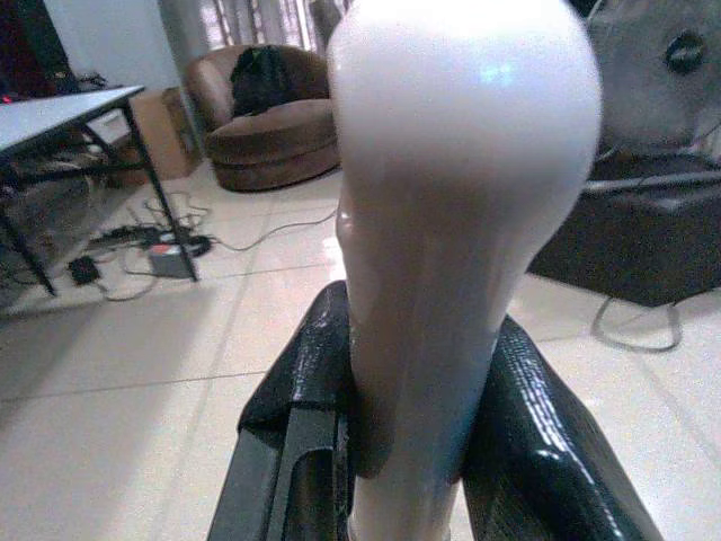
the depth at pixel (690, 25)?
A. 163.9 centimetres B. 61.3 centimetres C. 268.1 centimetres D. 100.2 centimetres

D

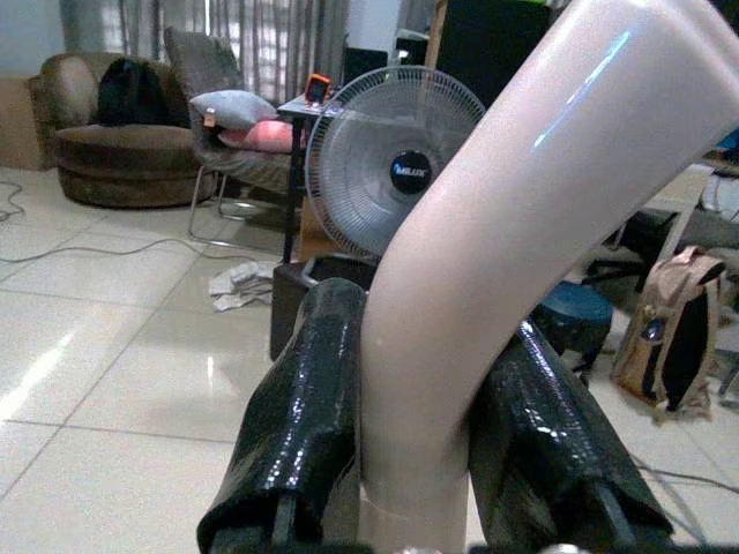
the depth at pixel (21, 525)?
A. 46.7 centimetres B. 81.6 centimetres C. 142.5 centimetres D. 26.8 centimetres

B

